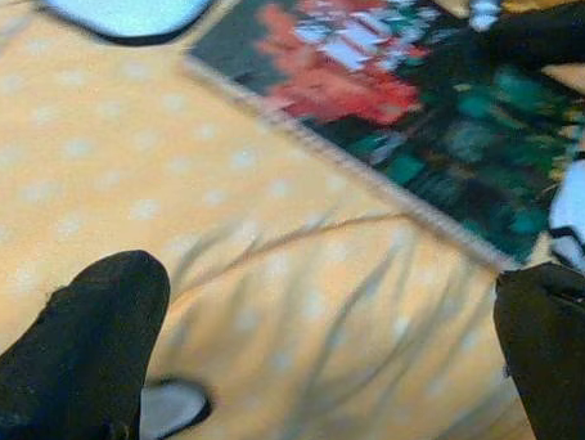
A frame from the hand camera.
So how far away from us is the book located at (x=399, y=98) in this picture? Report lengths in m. 0.29 m
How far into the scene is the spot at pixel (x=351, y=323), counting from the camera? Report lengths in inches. 10 in
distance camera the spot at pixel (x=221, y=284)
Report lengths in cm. 23 cm
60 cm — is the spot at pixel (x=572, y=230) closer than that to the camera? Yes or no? yes
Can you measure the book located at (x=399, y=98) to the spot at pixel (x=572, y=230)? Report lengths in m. 0.12 m
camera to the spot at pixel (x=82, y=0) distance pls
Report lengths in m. 0.29 m
